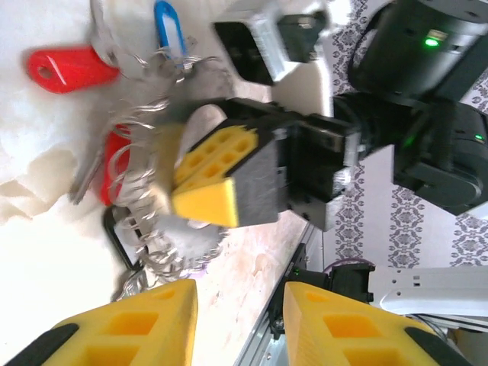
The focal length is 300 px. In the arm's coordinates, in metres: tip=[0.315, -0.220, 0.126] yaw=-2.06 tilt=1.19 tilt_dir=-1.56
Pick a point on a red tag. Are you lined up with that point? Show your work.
Red tag: at (69, 67)
Spot straight below the gripper: (26, 257)
Error right in the picture ≈ 0.013 m
Error up in the picture ≈ 0.093 m
Picture right, in the arm's axes = (cos(yaw), sin(yaw)) = (cos(-2.06), sin(-2.06)) = (-0.470, -0.883)
Picture up, in the arm's axes = (-sin(yaw), cos(yaw)) = (0.883, -0.470)
Move = error right · picture right + error up · picture up = 0.013 · (-0.470, -0.883) + 0.093 · (0.883, -0.470) = (0.076, -0.055) m
Target = tip + move = (0.315, -0.220) + (0.076, -0.055) = (0.391, -0.275) m
Distance to move = √(0.076² + (-0.055)²) = 0.094 m
Lined up (within 0.02 m)? 0.094 ≥ 0.02, so no
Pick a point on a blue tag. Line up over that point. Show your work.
Blue tag: at (165, 23)
Spot straight below the gripper: (26, 257)
Error right in the picture ≈ 0.087 m
Error up in the picture ≈ 0.153 m
Picture right, in the arm's axes = (cos(yaw), sin(yaw)) = (cos(-2.06), sin(-2.06)) = (-0.470, -0.883)
Picture up, in the arm's axes = (-sin(yaw), cos(yaw)) = (0.883, -0.470)
Move = error right · picture right + error up · picture up = 0.087 · (-0.470, -0.883) + 0.153 · (0.883, -0.470) = (0.094, -0.149) m
Target = tip + move = (0.315, -0.220) + (0.094, -0.149) = (0.409, -0.369) m
Distance to move = √(0.094² + (-0.149)²) = 0.176 m
Lined up before moving (within 0.02 m)? 0.176 ≥ 0.02, so no
